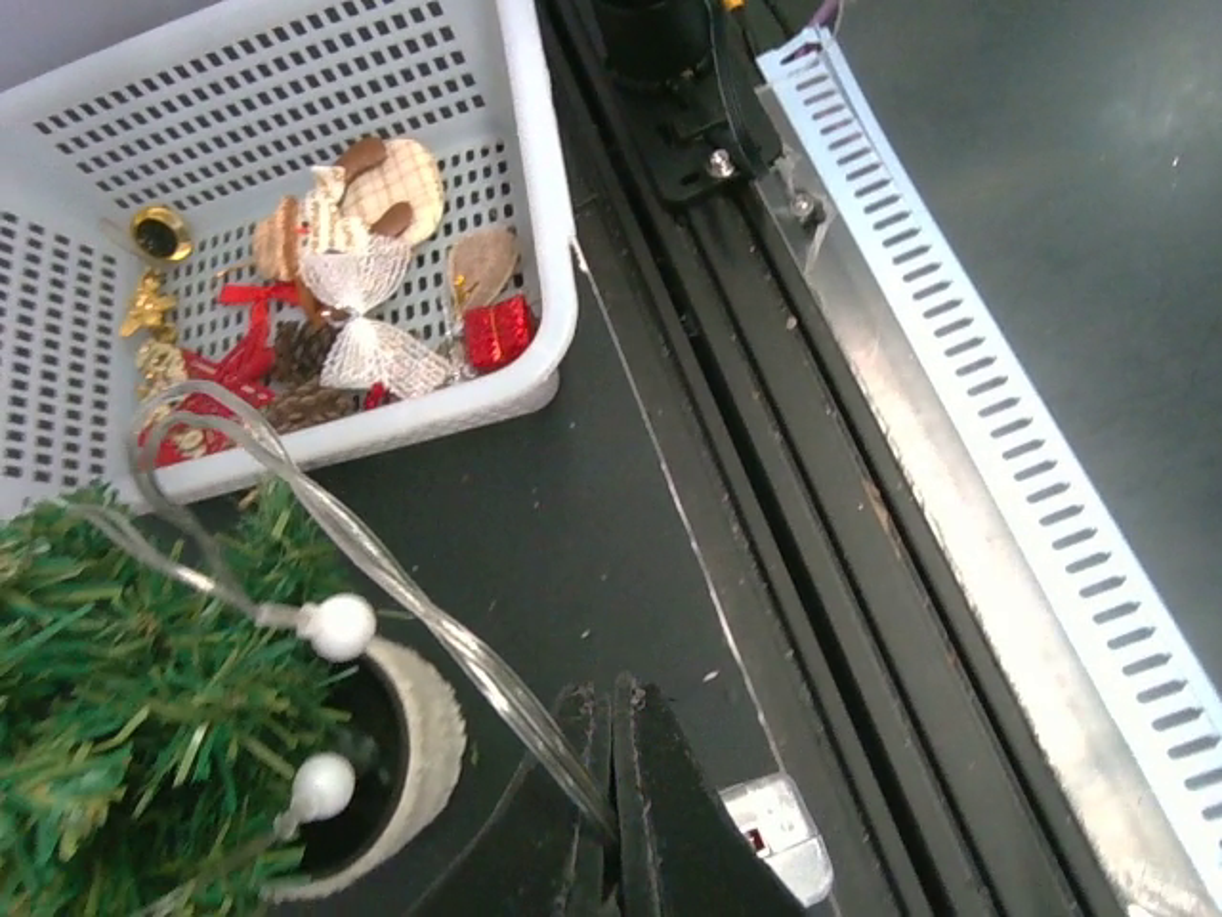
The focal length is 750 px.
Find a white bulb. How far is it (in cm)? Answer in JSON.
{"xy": [325, 784], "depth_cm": 19.2}
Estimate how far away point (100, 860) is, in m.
0.152
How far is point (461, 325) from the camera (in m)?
0.392
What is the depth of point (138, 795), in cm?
15.7
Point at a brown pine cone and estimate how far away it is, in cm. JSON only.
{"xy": [302, 344], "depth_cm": 40.0}
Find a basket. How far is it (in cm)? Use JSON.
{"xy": [201, 115], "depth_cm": 43.2}
